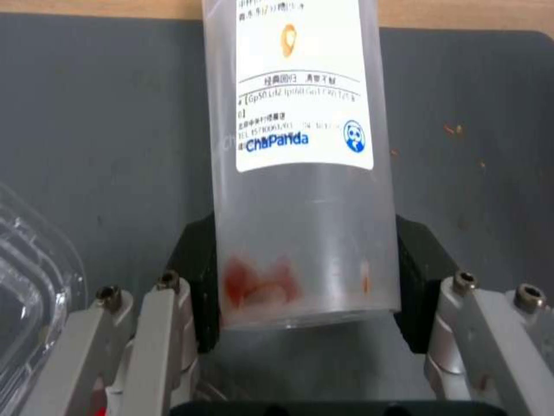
- point (x=66, y=54) depth from viewpoint: 156 mm.
- point (x=440, y=118) depth from viewpoint: 167 mm.
- point (x=115, y=66) depth from viewpoint: 156 mm.
- point (x=485, y=70) depth from viewpoint: 183 mm.
- point (x=535, y=74) depth from viewpoint: 186 mm.
